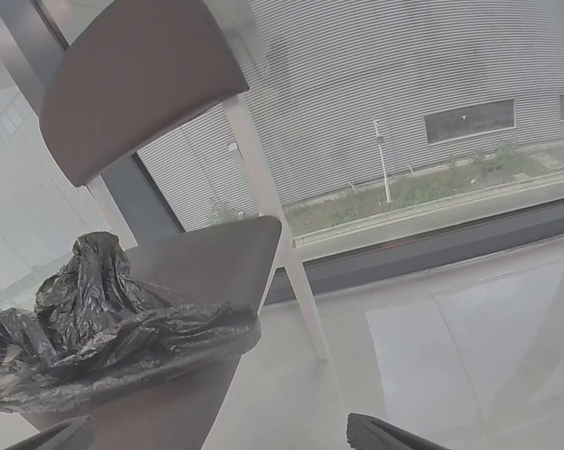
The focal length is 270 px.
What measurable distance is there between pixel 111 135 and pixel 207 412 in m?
0.402

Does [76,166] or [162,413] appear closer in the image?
[162,413]

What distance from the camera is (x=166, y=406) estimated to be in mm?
158

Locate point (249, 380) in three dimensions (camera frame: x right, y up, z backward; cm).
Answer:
(-7.1, -39.0, -60.8)

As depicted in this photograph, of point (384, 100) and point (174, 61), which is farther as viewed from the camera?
point (384, 100)

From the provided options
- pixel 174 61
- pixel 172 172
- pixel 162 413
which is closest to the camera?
pixel 162 413

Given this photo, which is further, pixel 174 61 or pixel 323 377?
pixel 323 377

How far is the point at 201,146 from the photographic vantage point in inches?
25.93

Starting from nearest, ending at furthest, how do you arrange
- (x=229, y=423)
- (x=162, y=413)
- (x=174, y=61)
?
(x=162, y=413)
(x=174, y=61)
(x=229, y=423)

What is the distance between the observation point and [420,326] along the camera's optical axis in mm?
611

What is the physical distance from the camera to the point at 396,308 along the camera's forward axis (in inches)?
26.88

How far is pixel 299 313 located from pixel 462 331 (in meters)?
0.433

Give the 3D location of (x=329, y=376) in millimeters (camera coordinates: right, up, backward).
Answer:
(123, -341, -568)

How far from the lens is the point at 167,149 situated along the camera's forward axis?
0.657m

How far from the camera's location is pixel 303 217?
2.518ft

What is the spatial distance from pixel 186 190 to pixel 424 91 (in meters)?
0.645

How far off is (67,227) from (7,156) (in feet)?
1.025

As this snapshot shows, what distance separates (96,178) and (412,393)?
764 millimetres

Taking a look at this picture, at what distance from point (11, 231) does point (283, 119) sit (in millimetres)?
1013

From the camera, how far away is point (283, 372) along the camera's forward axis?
0.607 metres

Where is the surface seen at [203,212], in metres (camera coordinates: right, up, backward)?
(-0.217, 0.038, -0.745)

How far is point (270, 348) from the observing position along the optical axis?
68.4 centimetres

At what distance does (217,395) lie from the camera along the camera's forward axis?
174 mm
